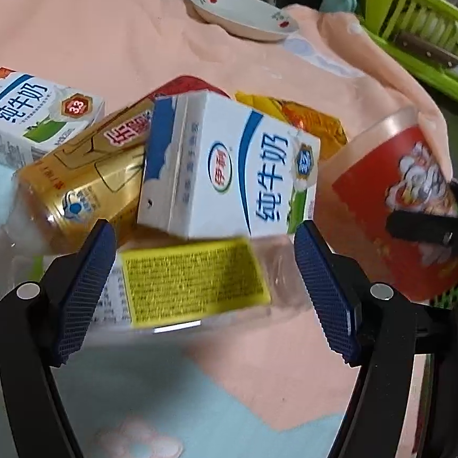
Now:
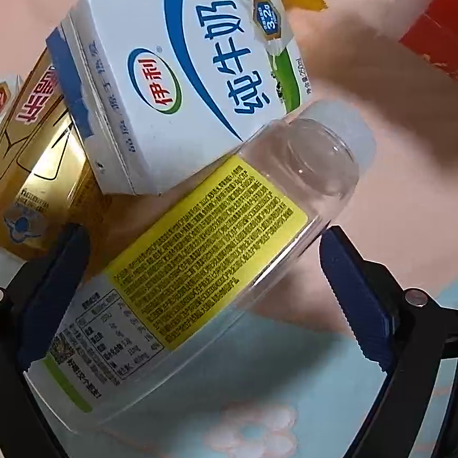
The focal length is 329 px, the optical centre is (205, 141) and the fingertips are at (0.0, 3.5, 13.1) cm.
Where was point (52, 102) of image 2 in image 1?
[138, 141]
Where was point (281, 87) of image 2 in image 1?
[291, 214]
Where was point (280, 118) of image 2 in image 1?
[281, 234]
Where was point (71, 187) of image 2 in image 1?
[122, 203]
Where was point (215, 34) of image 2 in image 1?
[266, 157]
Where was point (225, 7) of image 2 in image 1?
[281, 142]
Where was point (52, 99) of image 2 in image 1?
[139, 139]
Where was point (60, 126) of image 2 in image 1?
[136, 159]
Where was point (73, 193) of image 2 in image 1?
[121, 207]
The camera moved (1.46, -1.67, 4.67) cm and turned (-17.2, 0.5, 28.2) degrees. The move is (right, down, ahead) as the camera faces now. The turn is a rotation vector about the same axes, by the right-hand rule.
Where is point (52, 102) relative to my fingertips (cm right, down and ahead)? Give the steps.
In image 1: (138, 141)
Lens distortion: too large to triangulate
Estimated depth ≈ 12.1 cm
Right of the camera ≈ -6.1 cm
Down from the camera ≈ -1.5 cm
Offset = (right, down, depth) - fingertips = (-6.1, -1.5, 12.1) - (0.0, 3.5, 13.1) = (-6.1, -5.0, -1.0) cm
Would the fingertips close on that exact spot? no
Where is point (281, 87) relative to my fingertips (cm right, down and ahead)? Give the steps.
In image 1: (291, 214)
Lens distortion: too large to triangulate
Estimated depth ≈ 12.8 cm
Right of the camera ≈ 3.1 cm
Down from the camera ≈ -2.2 cm
Offset = (right, down, depth) - fingertips = (3.1, -2.2, 12.8) - (0.0, 3.5, 13.1) = (3.1, -5.7, -0.3) cm
Would the fingertips close on that exact spot? no
